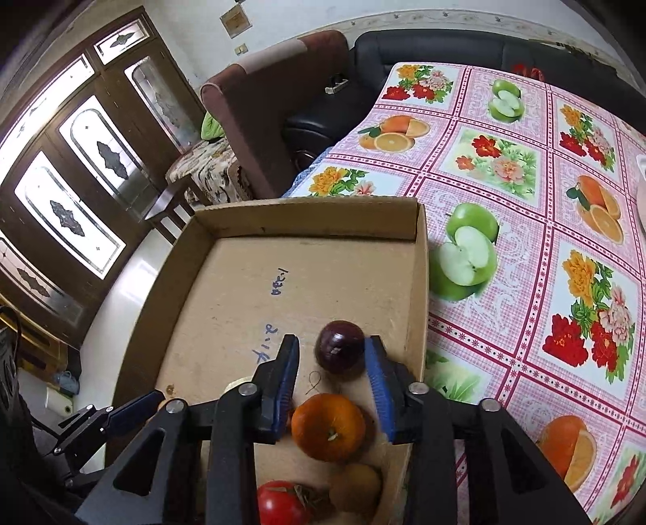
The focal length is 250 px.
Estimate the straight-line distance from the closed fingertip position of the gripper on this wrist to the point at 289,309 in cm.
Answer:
5.1

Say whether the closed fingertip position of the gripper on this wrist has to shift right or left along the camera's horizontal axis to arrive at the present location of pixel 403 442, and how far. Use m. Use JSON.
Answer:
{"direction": "right", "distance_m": 0.023}

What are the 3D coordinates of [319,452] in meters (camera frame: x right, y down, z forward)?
(-0.004, 0.080, 0.094)

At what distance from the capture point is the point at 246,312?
177 mm

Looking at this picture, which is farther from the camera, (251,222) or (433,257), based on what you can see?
(251,222)

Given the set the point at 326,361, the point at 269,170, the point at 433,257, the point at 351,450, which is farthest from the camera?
the point at 269,170

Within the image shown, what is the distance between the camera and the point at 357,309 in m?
0.155

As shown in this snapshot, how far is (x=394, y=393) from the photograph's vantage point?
78 millimetres

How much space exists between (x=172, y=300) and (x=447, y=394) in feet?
0.743

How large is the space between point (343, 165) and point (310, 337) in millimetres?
180

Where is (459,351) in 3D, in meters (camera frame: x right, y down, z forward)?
(0.076, 0.043, 0.127)

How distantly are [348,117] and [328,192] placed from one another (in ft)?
3.379

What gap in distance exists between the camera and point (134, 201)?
204.7 cm

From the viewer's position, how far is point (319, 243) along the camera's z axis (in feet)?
0.628

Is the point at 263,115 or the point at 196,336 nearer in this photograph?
the point at 196,336

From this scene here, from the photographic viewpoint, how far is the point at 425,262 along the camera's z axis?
122 millimetres

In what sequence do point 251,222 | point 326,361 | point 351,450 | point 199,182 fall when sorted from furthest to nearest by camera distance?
point 199,182
point 251,222
point 326,361
point 351,450

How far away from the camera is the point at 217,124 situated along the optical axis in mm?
1755

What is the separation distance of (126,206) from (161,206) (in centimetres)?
143.4

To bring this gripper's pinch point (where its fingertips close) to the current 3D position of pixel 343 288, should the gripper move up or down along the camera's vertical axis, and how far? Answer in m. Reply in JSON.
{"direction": "up", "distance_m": 0.029}

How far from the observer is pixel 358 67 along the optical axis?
1.013 metres

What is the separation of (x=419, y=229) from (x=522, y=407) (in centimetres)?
12.9

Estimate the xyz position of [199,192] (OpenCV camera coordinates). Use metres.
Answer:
(-0.895, -0.589, 1.475)

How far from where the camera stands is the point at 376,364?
0.320ft

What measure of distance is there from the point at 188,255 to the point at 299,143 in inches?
42.68

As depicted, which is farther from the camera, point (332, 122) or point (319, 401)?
point (332, 122)

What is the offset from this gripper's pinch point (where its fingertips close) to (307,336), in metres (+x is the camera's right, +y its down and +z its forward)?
(-0.015, 0.000, 0.025)
